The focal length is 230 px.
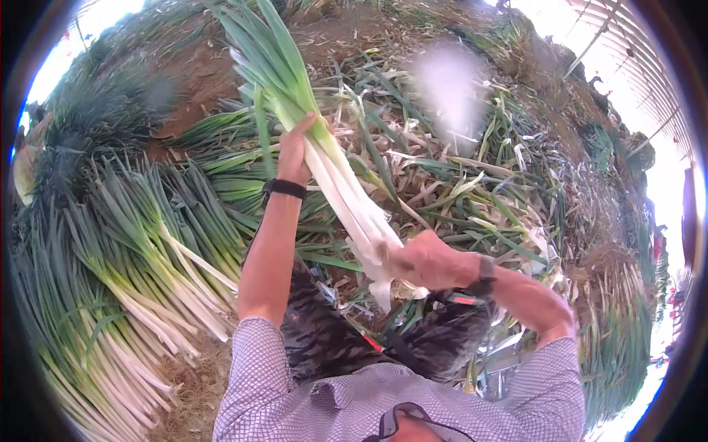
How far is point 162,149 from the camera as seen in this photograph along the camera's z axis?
0.828 metres

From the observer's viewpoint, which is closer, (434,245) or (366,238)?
(434,245)

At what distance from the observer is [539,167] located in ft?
3.587

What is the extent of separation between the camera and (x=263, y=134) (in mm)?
464

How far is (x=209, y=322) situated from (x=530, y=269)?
43.68 inches

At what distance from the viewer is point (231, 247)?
2.530 ft

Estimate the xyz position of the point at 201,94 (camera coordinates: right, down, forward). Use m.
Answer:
(-0.922, -0.760, 0.987)

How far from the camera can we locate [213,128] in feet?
2.910

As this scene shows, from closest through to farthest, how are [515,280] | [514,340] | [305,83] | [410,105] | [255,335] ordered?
[255,335] < [515,280] < [305,83] < [514,340] < [410,105]

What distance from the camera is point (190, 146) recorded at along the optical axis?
2.902 feet

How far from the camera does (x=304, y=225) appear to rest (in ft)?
2.841

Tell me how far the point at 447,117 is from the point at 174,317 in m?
1.562

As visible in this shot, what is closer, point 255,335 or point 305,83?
point 255,335

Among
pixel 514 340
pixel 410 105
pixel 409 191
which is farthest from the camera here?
pixel 410 105

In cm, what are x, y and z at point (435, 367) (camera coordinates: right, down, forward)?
(19.6, 35.3, 43.1)

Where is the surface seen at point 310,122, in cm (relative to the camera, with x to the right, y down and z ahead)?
(-7.2, -16.5, 35.2)

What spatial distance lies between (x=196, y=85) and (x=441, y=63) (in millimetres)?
1866

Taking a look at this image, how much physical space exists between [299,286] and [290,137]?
0.270 m

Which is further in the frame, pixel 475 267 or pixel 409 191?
pixel 409 191

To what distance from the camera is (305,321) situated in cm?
40.0

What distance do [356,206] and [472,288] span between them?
0.743ft

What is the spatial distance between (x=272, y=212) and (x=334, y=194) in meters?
0.105

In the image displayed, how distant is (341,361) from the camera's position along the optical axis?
17.32 inches
